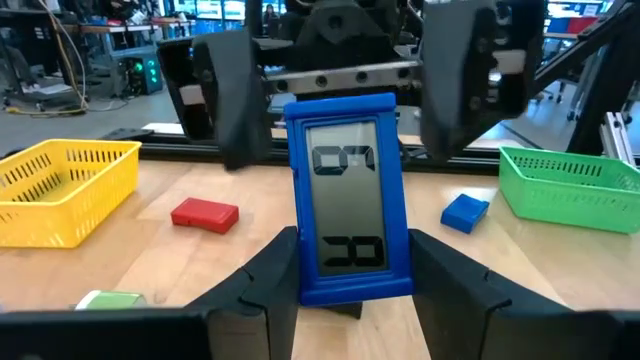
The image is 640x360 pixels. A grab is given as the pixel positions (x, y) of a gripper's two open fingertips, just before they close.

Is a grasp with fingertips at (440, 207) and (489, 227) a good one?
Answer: Yes

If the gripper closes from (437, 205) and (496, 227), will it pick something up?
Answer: Yes

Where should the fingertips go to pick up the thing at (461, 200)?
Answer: [[441, 206], [489, 225]]

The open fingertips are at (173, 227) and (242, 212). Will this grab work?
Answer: No

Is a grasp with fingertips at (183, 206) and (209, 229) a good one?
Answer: No

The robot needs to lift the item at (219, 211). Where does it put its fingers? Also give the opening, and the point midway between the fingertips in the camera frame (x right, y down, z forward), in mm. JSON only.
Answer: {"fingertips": [[206, 244], [233, 202]], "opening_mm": 79, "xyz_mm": [-107, 40, 344]}

